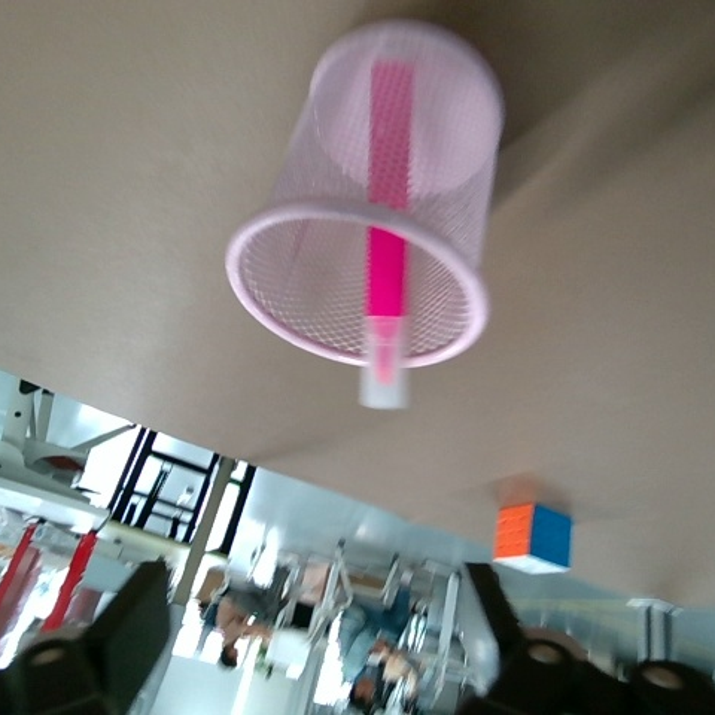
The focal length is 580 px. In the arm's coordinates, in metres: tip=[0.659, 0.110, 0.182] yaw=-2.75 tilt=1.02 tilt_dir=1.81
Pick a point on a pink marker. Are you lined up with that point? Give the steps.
Pink marker: at (385, 270)
Where the gripper would land if lowered vertically: (430, 128)
Offset right in the picture ≈ -0.005 m
Offset up in the picture ≈ -0.012 m
Picture right, in the arm's axes = (cos(yaw), sin(yaw)) = (cos(-2.75), sin(-2.75)) = (-0.924, -0.382)
Picture up, in the arm's axes = (-sin(yaw), cos(yaw)) = (0.382, -0.924)
Move = offset right × picture right + offset up × picture up = -0.005 × (-0.924, -0.382) + (-0.012) × (0.382, -0.924) = (0.000, 0.013) m
Target = tip + move = (0.659, 0.110) + (0.000, 0.013) = (0.659, 0.123) m
Distance to move = √(0.000² + 0.013²) = 0.013 m
Lined up (within 0.02 m)? 0.013 < 0.02, so yes
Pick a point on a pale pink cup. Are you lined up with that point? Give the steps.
Pale pink cup: at (321, 192)
Where the gripper would land if lowered vertically: (430, 128)
Offset right in the picture ≈ -0.026 m
Offset up in the picture ≈ 0.038 m, ignoring height (the point only appears below the landing spot because of the viewpoint)
Picture right, in the arm's axes = (cos(yaw), sin(yaw)) = (cos(-2.75), sin(-2.75)) = (-0.924, -0.382)
Picture up, in the arm's axes = (-sin(yaw), cos(yaw)) = (0.382, -0.924)
Move = offset right × picture right + offset up × picture up = -0.026 × (-0.924, -0.382) + 0.038 × (0.382, -0.924) = (0.039, -0.025) m
Target = tip + move = (0.659, 0.110) + (0.039, -0.025) = (0.698, 0.085) m
Distance to move = √(0.039² + (-0.025)²) = 0.046 m
Lined up (within 0.02 m)? 0.046 ≥ 0.02, so no
